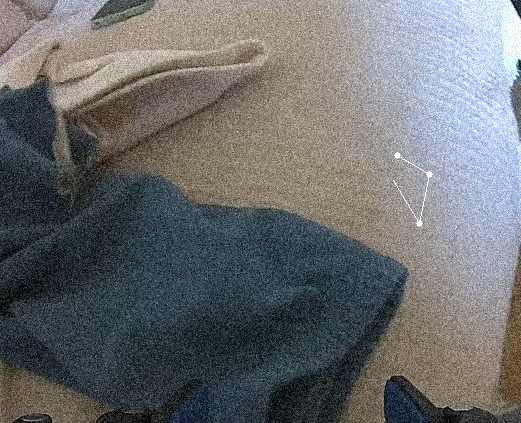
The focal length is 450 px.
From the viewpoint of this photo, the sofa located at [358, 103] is 28.5 centimeters away.
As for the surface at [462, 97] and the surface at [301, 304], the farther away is the surface at [462, 97].
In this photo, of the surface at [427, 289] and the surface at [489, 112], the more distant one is the surface at [489, 112].
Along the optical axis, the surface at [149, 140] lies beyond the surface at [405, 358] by 11.7 centimeters.
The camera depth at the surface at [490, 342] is 23.0 centimeters.
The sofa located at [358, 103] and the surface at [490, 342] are 17.0 centimeters apart.
